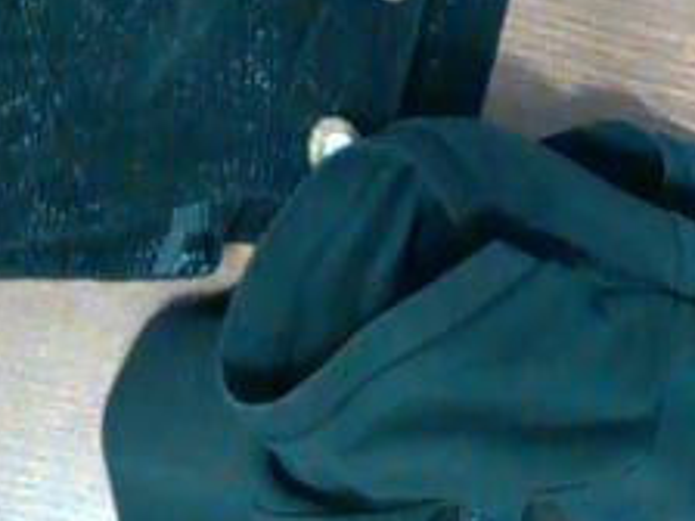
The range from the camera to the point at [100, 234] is 343 mm.
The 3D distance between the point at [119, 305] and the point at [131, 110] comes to 78 mm.
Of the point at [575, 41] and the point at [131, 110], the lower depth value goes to the point at [131, 110].
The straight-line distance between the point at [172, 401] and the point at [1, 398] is 66 mm.
